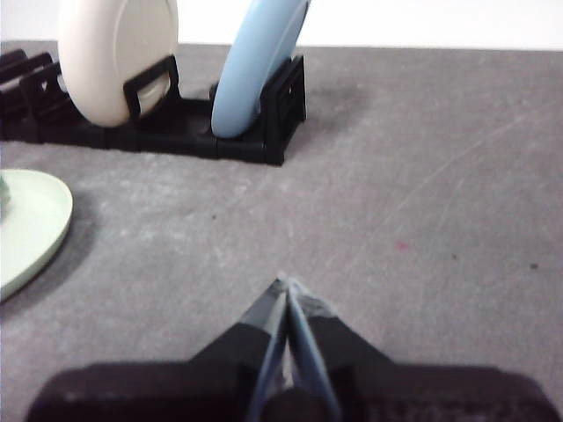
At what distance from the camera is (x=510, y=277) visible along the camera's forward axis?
276 mm

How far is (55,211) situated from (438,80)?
508 mm

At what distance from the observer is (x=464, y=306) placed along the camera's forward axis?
259mm

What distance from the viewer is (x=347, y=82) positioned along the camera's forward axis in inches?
23.11

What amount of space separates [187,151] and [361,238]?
0.730 feet

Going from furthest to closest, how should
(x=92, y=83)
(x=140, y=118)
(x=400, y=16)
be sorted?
(x=400, y=16) > (x=140, y=118) > (x=92, y=83)

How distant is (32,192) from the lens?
1.212 ft

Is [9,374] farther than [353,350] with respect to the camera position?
Yes

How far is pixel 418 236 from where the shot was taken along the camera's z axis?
313mm

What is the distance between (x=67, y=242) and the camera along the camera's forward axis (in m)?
0.331

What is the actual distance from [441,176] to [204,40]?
60.0 cm

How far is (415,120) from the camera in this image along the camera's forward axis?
18.65 inches

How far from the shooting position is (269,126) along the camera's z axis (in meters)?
0.389

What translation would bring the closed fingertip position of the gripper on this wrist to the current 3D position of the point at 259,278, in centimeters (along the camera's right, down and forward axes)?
(-2.1, 2.4, 15.3)

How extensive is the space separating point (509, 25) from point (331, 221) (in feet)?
1.790

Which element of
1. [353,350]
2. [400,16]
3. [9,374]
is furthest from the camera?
[400,16]

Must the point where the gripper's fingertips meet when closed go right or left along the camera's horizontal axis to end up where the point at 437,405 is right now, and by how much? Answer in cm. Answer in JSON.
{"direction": "right", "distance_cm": 2.0}

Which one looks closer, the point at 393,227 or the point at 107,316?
the point at 107,316

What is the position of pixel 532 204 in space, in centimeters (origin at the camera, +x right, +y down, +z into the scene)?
(20.6, -0.4, 33.7)

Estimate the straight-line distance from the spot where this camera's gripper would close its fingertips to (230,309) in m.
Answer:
0.145

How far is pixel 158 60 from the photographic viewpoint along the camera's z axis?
0.459 metres

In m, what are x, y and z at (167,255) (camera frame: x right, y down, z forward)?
(-0.095, 0.036, 0.311)

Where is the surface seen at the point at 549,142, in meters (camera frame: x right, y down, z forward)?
(0.270, -0.069, 0.413)

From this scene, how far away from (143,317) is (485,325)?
21.8 cm

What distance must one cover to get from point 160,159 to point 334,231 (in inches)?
8.68

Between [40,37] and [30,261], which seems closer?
[30,261]

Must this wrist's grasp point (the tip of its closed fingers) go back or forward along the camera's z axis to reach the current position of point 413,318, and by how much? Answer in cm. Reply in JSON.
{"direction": "forward", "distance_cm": 11.9}
